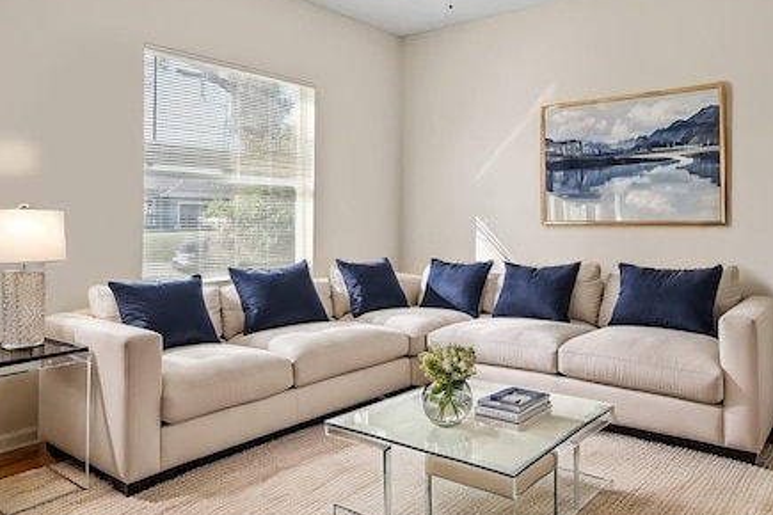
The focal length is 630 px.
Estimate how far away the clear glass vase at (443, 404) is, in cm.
248.4
